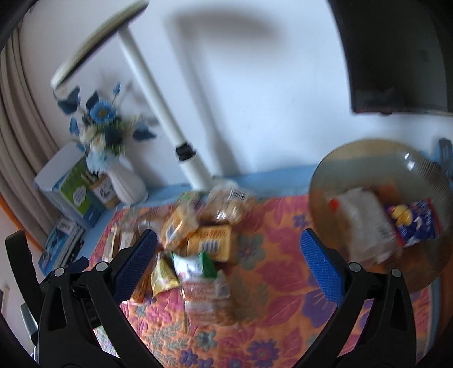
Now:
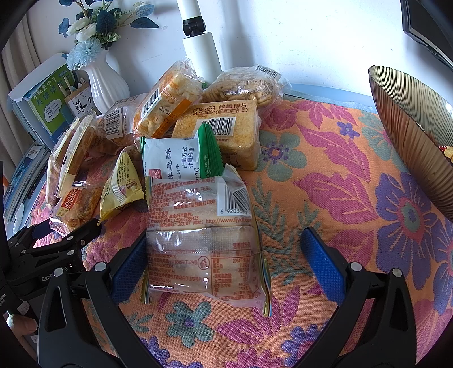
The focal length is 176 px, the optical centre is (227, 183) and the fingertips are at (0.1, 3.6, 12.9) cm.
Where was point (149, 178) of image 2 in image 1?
[180, 276]
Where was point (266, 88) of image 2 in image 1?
[238, 211]
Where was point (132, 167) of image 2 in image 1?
[169, 269]
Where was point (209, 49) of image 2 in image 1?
[199, 168]
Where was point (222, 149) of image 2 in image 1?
[215, 261]
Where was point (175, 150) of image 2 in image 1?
[191, 264]
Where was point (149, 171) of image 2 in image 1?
[179, 273]
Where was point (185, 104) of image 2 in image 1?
[191, 232]
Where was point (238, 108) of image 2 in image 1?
[221, 233]
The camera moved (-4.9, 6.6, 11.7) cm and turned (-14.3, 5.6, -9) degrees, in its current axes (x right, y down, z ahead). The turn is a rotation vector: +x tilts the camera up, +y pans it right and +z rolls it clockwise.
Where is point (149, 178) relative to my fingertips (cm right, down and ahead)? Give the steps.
Same point in image 1: (180, 276)
Lens distortion: too large to triangulate
Estimated depth ≈ 11.9 cm
Right of the camera ≈ -5.7 cm
Down from the camera ≈ -0.3 cm
From the fingertips = (right, down, depth) − fingertips = (-5.7, -0.3, 11.9) − (0.1, 3.6, 12.9) = (-5.8, -3.9, -1.0) cm
Between the fingers? no
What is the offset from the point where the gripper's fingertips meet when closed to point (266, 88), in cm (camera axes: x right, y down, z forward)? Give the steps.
Same point in image 1: (238, 211)
Lens distortion: too large to triangulate
Estimated depth ≈ 14.6 cm
Right of the camera ≈ 3.7 cm
Down from the camera ≈ -9.0 cm
From the fingertips = (right, down, depth) − fingertips = (3.7, -9.0, 14.6) − (0.1, 3.6, 12.9) = (3.6, -12.6, 1.7) cm
Between the fingers? no
